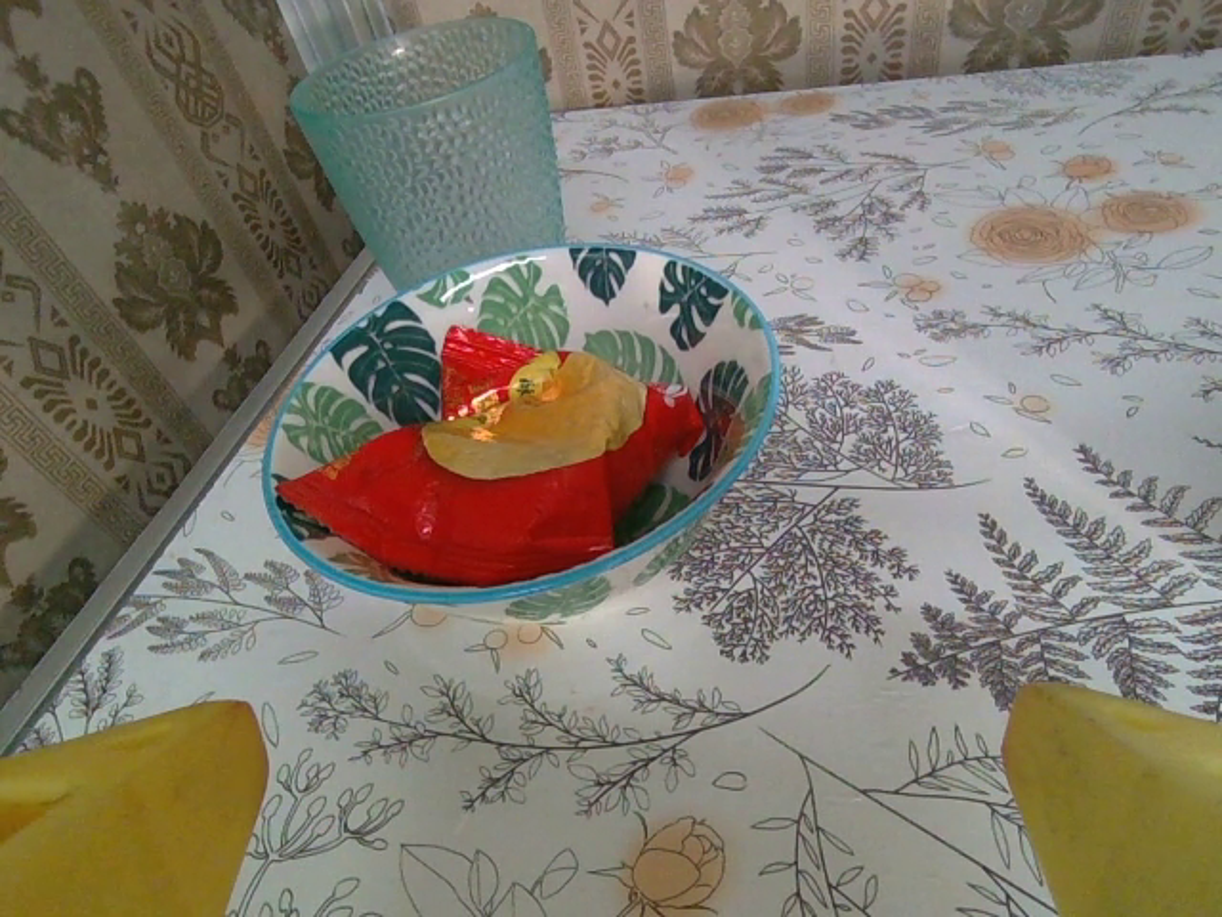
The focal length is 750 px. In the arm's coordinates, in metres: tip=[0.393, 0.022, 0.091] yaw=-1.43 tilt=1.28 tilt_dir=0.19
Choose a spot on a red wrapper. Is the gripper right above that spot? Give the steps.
Red wrapper: pixel (478, 516)
Spot straight below the gripper: (691, 910)
Offset right in the picture ≈ -0.036 m
Offset up in the picture ≈ 0.062 m
Picture right, in the arm's axes = (cos(yaw), sin(yaw)) = (cos(-1.43), sin(-1.43)) = (0.140, -0.990)
Picture up, in the arm's axes = (-sin(yaw), cos(yaw)) = (0.990, 0.140)
Move = offset right × picture right + offset up × picture up = -0.036 × (0.140, -0.990) + 0.062 × (0.990, 0.140) = (0.056, 0.044) m
Target = tip + move = (0.393, 0.022) + (0.056, 0.044) = (0.449, 0.066) m
Length of the move = √(0.056² + 0.044²) = 0.071 m
Lined up (within 0.02 m)? 0.071 ≥ 0.02, so no
